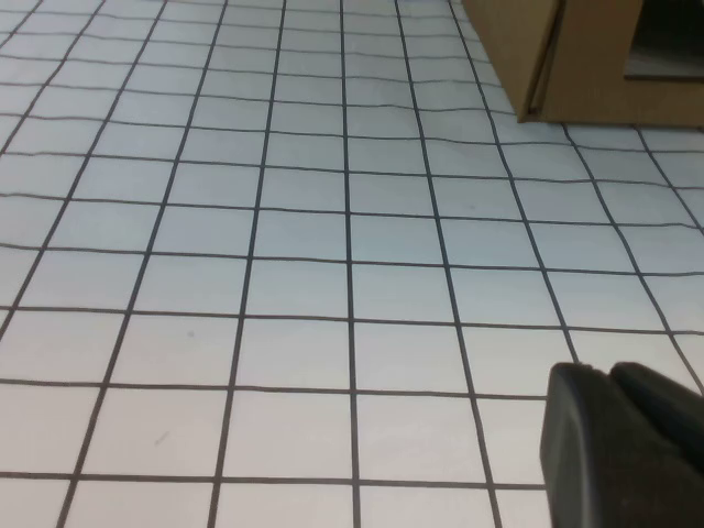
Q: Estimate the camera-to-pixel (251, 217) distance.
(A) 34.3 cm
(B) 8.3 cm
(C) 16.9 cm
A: (A) 34.3 cm
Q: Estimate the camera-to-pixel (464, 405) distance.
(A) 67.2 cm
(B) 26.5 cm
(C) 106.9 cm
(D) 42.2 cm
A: (B) 26.5 cm
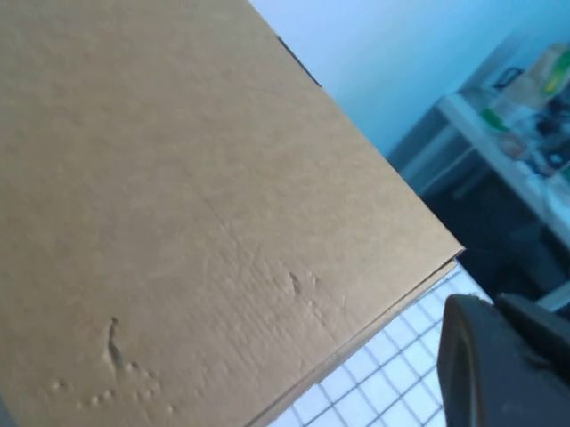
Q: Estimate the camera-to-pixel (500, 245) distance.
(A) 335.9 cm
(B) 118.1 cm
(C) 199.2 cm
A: (C) 199.2 cm
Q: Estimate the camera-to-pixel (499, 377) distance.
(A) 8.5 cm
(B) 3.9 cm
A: (A) 8.5 cm
